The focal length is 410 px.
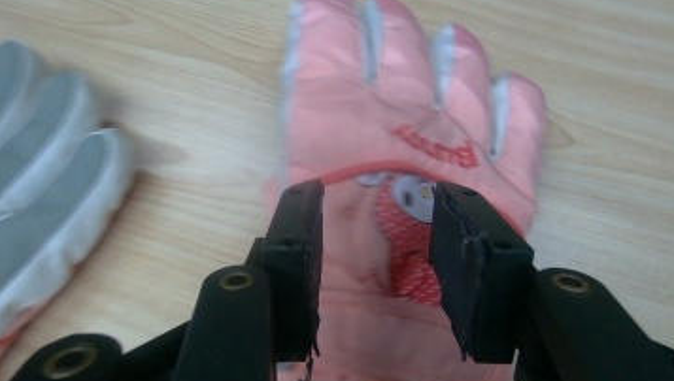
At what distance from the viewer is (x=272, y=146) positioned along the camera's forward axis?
0.613 feet

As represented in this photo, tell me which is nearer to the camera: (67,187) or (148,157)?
(67,187)

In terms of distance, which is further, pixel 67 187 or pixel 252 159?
pixel 252 159

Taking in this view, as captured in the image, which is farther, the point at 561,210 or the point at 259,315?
the point at 561,210

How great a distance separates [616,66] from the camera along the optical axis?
7.72 inches

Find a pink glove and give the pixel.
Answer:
[410, 132]

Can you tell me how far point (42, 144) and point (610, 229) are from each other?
0.232 meters

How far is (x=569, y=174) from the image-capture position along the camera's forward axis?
0.176 meters

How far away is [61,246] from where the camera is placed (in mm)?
150

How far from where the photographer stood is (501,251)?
7.1 cm

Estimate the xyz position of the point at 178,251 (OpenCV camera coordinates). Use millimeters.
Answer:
(-66, 26, 170)

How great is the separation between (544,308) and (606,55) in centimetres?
18.7

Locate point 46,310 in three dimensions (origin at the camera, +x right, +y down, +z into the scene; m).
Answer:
(-0.117, 0.048, 0.163)

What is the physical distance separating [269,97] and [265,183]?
0.148 ft

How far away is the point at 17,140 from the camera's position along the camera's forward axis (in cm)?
16.5

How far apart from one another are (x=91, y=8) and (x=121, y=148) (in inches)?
4.42

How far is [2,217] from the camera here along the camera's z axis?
15.0cm

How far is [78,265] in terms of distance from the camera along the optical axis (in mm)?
170
